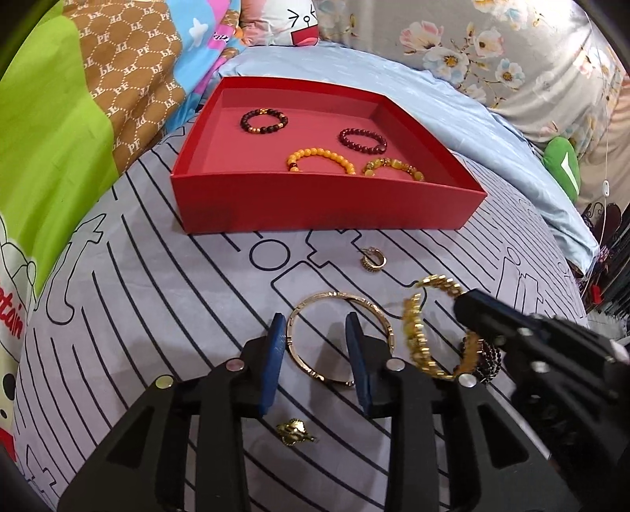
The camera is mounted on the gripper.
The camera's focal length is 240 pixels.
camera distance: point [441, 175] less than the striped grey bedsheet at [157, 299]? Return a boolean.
False
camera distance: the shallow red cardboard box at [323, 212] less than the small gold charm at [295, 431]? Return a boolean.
False
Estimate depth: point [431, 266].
17.3 cm
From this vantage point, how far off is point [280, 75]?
31.1 cm
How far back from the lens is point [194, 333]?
11.2 cm
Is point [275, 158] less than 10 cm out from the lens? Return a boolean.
False
